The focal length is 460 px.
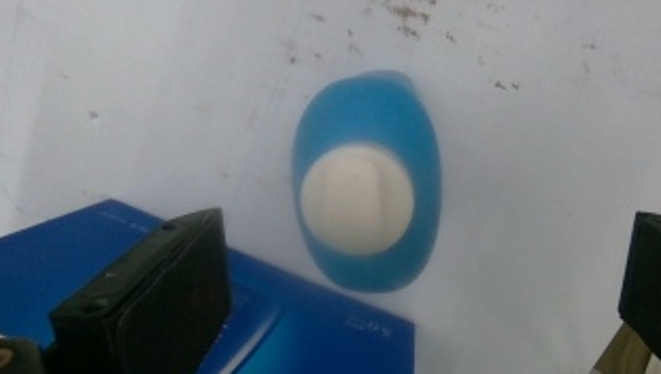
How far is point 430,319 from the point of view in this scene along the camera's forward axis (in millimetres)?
341

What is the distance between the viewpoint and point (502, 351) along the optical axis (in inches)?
13.29

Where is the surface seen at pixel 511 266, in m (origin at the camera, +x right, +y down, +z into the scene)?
(0.131, 0.058, 0.322)

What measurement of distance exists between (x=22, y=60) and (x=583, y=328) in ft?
1.47

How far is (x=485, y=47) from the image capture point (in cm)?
29.2

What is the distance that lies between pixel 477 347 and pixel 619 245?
0.13 m

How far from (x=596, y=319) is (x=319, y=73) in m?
0.27

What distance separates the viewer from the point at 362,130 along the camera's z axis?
5.66 inches

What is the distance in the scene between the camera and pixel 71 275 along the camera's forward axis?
26.1 centimetres

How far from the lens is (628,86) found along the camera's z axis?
282 mm

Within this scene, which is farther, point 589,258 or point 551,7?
point 589,258

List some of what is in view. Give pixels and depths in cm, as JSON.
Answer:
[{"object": "cap", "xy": [356, 200], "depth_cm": 12.4}]

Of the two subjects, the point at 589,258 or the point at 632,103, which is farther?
the point at 589,258

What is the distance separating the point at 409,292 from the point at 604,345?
0.15 m

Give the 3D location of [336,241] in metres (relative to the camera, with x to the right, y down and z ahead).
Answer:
(0.002, 0.016, 0.133)

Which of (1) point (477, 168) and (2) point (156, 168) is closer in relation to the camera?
(1) point (477, 168)

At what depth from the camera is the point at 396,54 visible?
302mm

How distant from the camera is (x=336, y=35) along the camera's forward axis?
30.6cm
